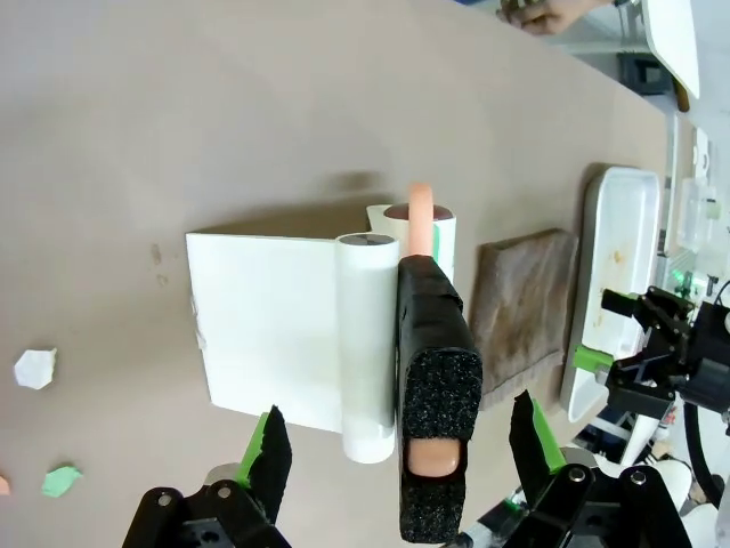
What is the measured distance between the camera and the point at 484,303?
35.5 centimetres

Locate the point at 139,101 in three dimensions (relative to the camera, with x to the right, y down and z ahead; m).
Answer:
(-0.113, -0.094, 0.161)

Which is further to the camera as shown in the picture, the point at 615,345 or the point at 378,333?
the point at 615,345

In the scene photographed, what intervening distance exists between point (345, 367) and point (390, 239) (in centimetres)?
5.8

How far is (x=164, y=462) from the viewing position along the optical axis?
0.217 m

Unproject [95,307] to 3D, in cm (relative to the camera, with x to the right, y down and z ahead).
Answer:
(-13.9, 0.6, 17.4)

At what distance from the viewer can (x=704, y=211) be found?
137.7 centimetres

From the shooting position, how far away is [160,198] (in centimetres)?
18.2

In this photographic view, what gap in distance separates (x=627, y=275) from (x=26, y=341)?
764 millimetres

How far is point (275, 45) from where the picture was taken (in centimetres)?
19.3

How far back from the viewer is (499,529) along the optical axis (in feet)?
2.518

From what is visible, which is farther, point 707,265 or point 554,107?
point 707,265

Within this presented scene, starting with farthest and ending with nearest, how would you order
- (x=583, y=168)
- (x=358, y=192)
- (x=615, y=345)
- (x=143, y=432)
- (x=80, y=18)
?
1. (x=615, y=345)
2. (x=583, y=168)
3. (x=358, y=192)
4. (x=143, y=432)
5. (x=80, y=18)

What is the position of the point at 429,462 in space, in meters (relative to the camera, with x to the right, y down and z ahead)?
(0.017, 0.050, 0.116)

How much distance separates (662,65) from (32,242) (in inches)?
139.78

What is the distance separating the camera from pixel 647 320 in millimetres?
310

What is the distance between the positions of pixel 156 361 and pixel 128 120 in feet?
0.413

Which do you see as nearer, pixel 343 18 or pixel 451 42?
pixel 343 18

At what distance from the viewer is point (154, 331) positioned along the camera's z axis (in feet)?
0.648

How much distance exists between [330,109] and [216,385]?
0.569ft

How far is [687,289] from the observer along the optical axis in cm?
177.3

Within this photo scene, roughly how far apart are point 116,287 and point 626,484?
0.725 feet

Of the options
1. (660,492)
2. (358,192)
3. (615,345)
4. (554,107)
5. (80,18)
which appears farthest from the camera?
(615,345)
